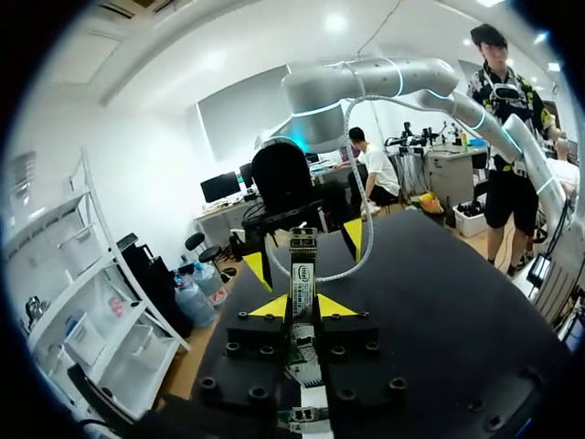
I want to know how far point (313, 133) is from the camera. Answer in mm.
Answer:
That's 330 millimeters.
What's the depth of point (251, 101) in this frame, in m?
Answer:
Approximately 2.484 meters.
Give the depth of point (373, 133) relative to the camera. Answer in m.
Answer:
2.713 meters, roughly.
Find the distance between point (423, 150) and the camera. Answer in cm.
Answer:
Roughly 167.2 centimeters.
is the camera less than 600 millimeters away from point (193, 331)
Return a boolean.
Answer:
False
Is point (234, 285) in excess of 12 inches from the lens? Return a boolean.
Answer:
True
